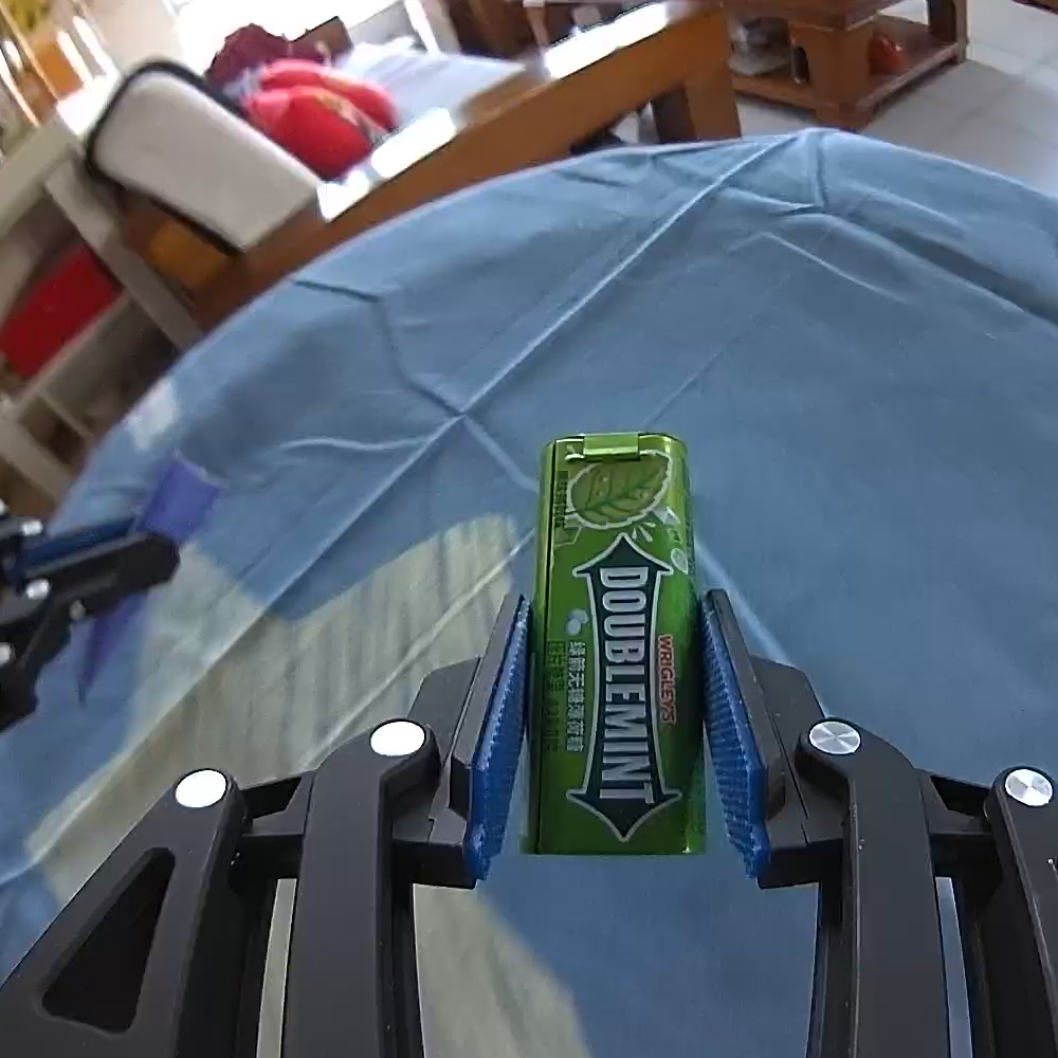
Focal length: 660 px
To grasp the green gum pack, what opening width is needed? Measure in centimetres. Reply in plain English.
The true width of the green gum pack is 2.9 centimetres.

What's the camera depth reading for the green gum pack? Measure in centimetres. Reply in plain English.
From where the picture was taken, the green gum pack is about 10.8 centimetres away.

